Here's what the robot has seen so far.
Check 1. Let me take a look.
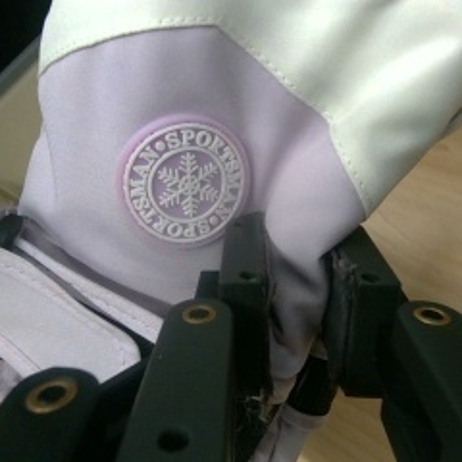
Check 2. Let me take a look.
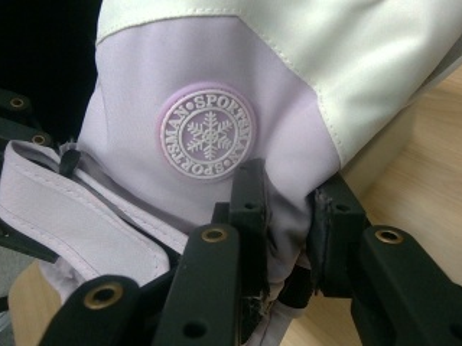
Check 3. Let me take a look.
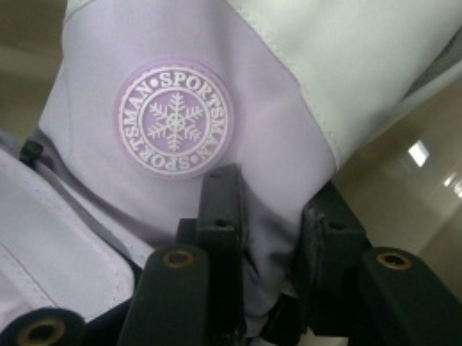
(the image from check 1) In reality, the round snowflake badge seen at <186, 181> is 2.3 centimetres wide.
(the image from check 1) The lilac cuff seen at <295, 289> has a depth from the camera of 8.9 centimetres.
